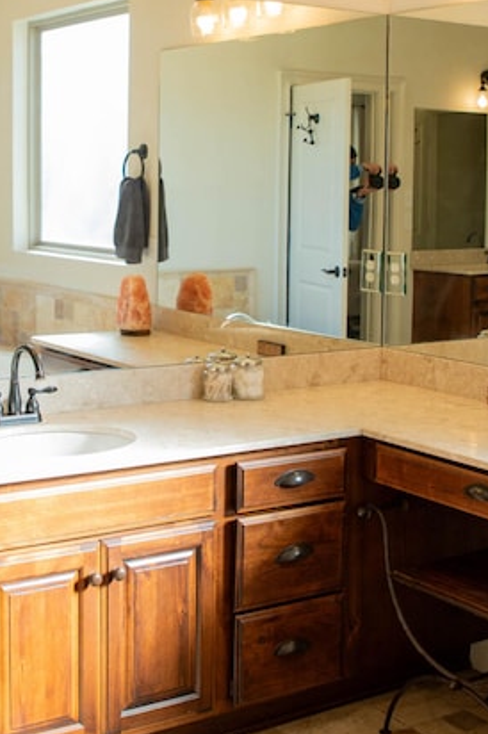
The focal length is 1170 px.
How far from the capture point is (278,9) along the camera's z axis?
367cm

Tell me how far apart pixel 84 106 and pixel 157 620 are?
1451mm

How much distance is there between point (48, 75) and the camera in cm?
327

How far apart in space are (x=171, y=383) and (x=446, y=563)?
0.94 m

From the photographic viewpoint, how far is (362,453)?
3319mm

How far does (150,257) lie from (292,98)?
2.38 ft

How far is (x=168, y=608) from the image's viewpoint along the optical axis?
302 cm

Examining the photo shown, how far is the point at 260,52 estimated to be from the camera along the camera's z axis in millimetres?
3659

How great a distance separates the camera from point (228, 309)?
3720 millimetres

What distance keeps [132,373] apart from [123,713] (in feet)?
3.17

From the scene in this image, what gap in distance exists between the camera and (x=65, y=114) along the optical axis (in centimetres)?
333

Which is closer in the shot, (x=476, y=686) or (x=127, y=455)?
(x=127, y=455)

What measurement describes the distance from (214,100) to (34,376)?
40.5 inches

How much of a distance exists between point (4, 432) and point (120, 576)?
52cm

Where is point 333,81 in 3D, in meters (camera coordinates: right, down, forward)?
(0.30, -0.94, 3.81)

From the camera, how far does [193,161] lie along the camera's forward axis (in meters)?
3.60

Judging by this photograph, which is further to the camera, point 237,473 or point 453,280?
point 453,280

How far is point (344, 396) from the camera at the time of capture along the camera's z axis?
375cm

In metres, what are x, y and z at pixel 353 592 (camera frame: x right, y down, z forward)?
(0.30, 0.61, 3.37)

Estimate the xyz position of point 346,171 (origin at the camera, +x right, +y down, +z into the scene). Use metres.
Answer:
(0.34, -0.64, 3.85)

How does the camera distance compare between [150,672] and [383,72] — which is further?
[383,72]
